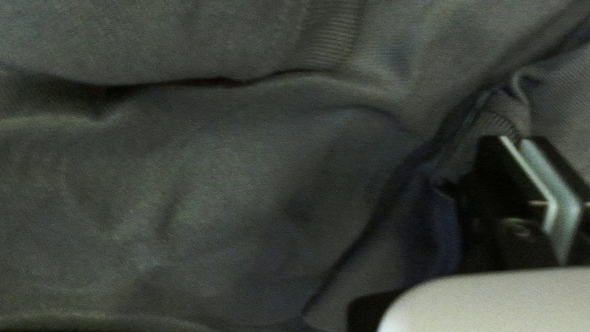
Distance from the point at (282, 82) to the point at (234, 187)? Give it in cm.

Approximately 3.6 centimetres.

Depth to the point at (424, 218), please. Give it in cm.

Approximately 18.4 centimetres.

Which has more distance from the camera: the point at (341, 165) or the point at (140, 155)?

The point at (341, 165).

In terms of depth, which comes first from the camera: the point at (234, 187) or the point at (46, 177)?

The point at (46, 177).

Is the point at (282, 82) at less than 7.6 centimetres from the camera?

No.

